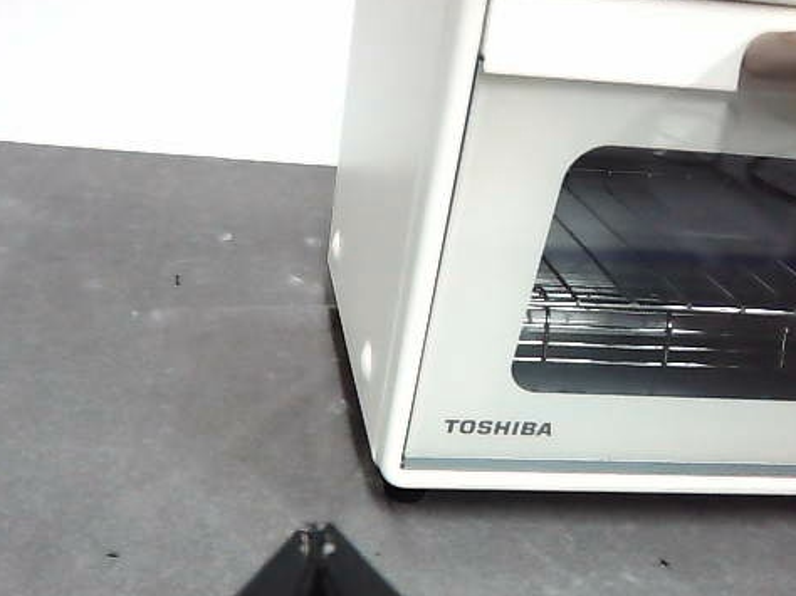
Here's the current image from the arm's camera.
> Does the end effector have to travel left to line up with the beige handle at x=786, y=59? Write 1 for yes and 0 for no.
0
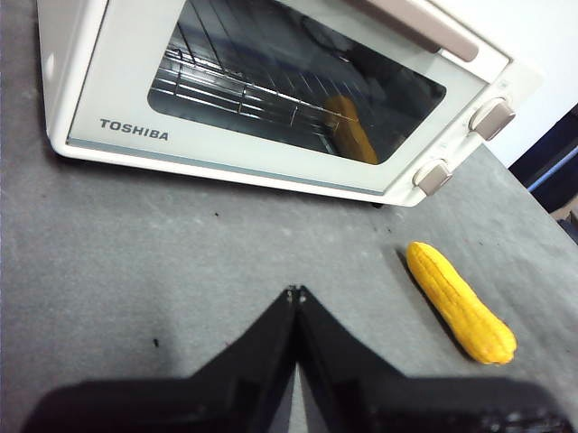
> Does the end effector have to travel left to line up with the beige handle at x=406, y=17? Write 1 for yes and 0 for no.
0
